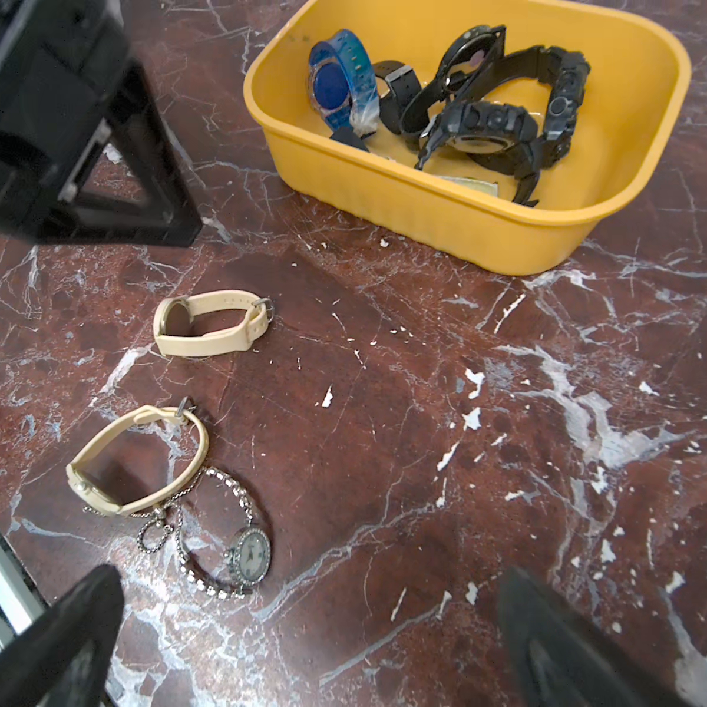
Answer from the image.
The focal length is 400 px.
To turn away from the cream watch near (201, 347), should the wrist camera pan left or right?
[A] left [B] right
B
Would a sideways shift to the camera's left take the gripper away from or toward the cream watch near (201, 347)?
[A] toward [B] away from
A
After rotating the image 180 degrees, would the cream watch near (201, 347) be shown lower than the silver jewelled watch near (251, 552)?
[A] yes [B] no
A
